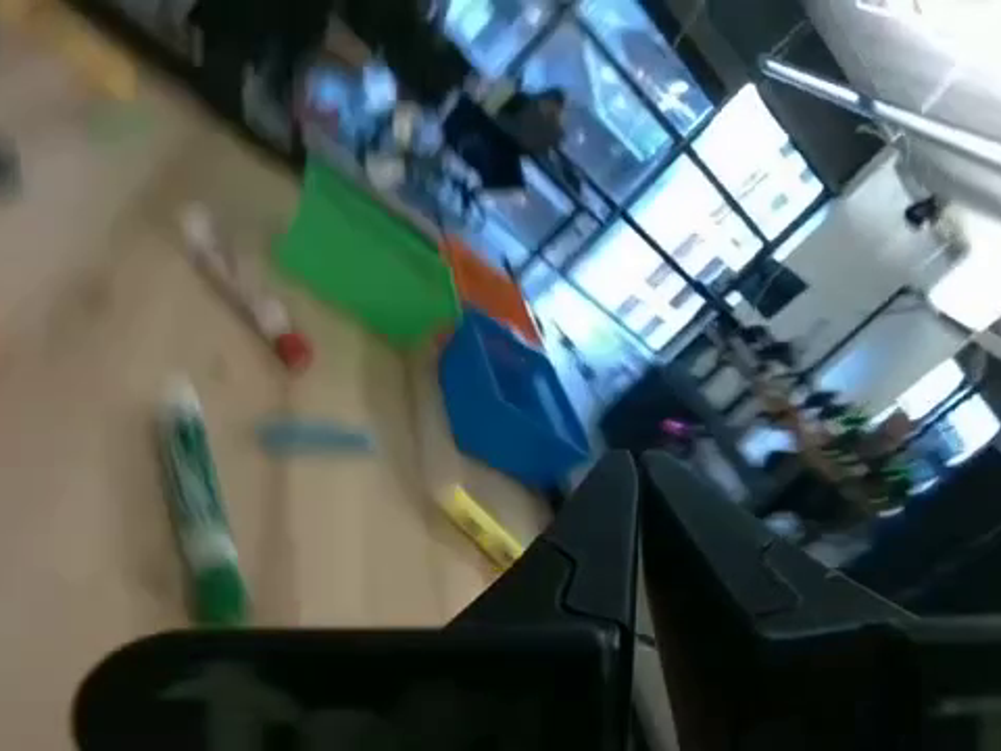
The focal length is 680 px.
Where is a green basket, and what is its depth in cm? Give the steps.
Location: (353, 251)
Edges: (298, 213), (451, 325)
Apparent size = √((451 - 298)² + (325 - 213)²) = 190 px
Actual size ≈ 14.1 cm
Distance from the camera = focal length × actual size / apparent size = 680 × 14.1 / 190 = 50.5 cm
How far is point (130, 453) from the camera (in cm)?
28.4
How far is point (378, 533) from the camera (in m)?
0.371
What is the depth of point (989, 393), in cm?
395.4
